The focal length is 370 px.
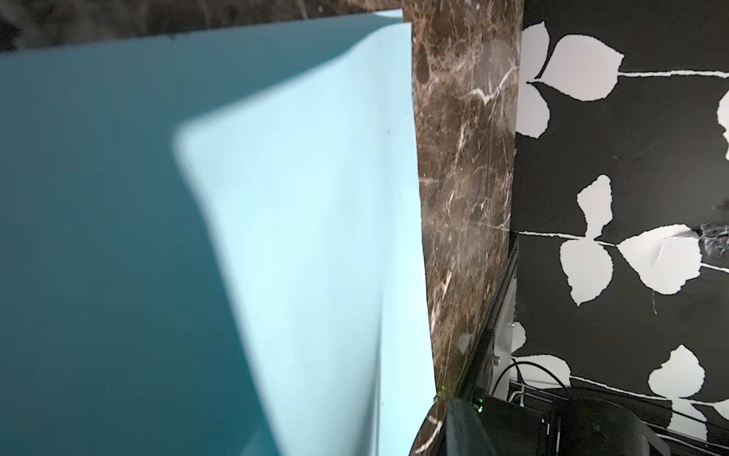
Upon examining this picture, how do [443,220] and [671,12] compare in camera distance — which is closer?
[443,220]

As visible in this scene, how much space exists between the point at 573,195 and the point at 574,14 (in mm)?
227

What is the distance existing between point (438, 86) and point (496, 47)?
5.56 inches

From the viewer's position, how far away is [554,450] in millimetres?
261

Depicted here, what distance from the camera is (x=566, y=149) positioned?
1.583 feet

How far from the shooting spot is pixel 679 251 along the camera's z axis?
0.45 metres

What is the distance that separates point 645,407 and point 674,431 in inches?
2.04

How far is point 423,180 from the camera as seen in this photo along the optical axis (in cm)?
18.8

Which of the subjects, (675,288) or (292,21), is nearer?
(292,21)

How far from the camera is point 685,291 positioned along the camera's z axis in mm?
464

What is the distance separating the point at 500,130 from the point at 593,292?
34.3cm

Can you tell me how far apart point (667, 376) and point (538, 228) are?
0.29 metres

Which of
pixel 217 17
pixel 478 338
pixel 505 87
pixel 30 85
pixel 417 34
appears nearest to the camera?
pixel 30 85

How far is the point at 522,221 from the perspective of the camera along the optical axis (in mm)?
553

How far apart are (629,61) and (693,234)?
0.761 ft

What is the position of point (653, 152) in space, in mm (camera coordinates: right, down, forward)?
(376, -92, 429)

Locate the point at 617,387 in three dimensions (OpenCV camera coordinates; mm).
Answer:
(419, 245, 566)

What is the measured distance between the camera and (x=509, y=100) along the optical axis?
0.36 metres

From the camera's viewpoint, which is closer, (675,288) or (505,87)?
(505,87)

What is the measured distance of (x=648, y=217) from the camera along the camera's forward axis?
0.46 m

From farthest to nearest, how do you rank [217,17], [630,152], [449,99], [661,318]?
[661,318] → [630,152] → [449,99] → [217,17]

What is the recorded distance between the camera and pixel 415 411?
221mm

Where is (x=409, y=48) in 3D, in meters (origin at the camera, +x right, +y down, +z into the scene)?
(0.020, -0.073, 0.153)
